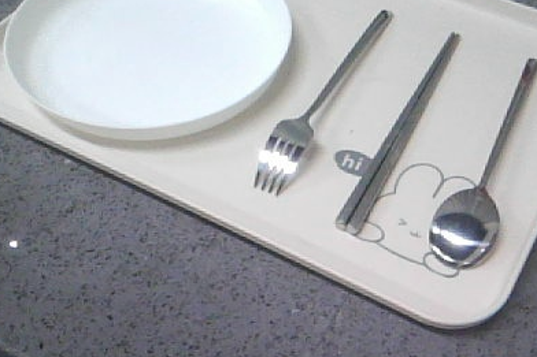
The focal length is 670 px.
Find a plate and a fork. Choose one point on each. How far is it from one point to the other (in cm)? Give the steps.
Plate: pixel (143, 43), depth ≈ 46.1 cm
Fork: pixel (292, 136), depth ≈ 40.1 cm
Gap in the image plane ≈ 12.8 cm
Depth gap = 46.1 - 40.1 = 6.0 cm
Total distance = √(gap in the image plane² + depth gap²) = √(12.8² + 6.0²) = 14.1 cm
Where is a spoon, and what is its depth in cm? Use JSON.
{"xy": [465, 225], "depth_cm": 37.6}
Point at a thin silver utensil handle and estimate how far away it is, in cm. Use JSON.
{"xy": [355, 211], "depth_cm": 38.5}
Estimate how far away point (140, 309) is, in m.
0.353
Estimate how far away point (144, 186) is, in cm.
38.6
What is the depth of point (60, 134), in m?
0.415
